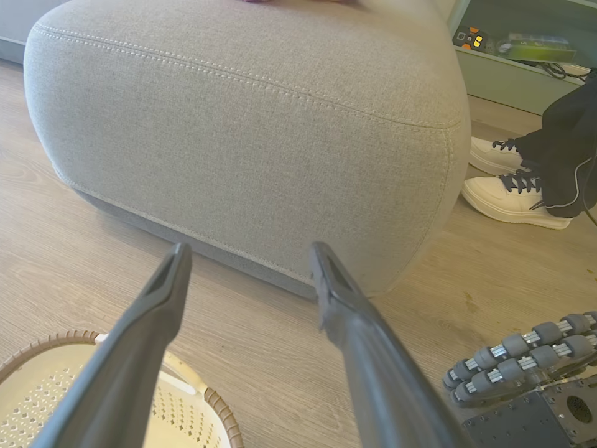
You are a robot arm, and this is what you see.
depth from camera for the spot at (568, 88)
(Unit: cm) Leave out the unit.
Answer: 132.1
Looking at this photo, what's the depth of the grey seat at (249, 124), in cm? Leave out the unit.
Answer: 29.3
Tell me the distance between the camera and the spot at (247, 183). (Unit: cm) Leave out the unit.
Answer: 32.9
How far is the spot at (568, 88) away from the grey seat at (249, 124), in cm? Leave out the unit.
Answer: 161.3
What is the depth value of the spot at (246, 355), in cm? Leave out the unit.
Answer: 43.9
